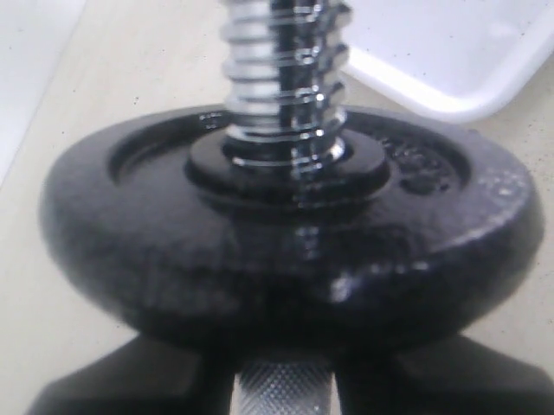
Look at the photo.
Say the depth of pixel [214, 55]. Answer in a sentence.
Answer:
In this image, the depth of pixel [214, 55] is roughly 352 mm.
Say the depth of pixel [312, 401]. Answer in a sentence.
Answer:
In this image, the depth of pixel [312, 401] is roughly 96 mm.
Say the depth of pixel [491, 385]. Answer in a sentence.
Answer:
In this image, the depth of pixel [491, 385] is roughly 58 mm.
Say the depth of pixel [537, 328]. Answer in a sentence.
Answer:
In this image, the depth of pixel [537, 328] is roughly 187 mm.
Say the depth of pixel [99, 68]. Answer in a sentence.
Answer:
In this image, the depth of pixel [99, 68] is roughly 433 mm.
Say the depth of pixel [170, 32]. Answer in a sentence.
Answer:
In this image, the depth of pixel [170, 32] is roughly 394 mm.
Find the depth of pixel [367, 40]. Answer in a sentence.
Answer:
Pixel [367, 40] is at a depth of 279 mm.
